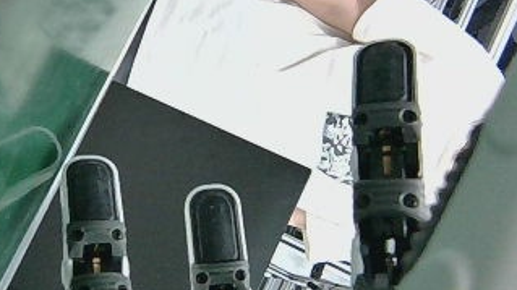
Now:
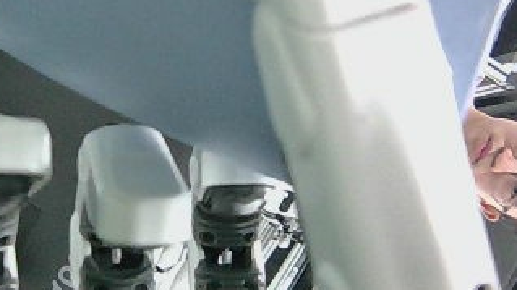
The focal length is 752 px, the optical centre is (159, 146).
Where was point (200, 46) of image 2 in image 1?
out of view
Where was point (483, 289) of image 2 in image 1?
on the gripper
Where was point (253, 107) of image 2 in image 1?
out of view
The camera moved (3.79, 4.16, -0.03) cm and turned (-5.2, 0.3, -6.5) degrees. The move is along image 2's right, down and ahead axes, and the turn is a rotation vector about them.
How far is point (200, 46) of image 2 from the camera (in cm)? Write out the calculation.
In image 1: out of view, so can't triangulate
Estimated depth ≈ 11.2 cm
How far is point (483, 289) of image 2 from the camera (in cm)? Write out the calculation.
In image 1: it moves with the camera, so can't triangulate
Estimated depth ≈ 7.2 cm
